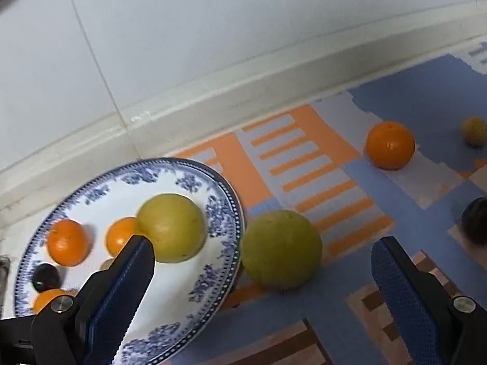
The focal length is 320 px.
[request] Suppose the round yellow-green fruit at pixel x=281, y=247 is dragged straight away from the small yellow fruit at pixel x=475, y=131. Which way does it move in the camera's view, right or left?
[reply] left
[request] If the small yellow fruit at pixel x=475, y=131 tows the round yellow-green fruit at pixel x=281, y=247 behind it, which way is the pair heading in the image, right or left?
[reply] right
